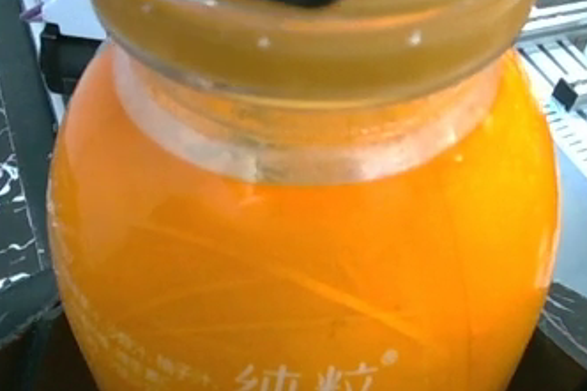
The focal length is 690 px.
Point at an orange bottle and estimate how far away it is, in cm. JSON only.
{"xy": [303, 200], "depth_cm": 6.5}
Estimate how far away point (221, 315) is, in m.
0.068
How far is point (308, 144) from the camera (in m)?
0.063
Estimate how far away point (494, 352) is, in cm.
8.0
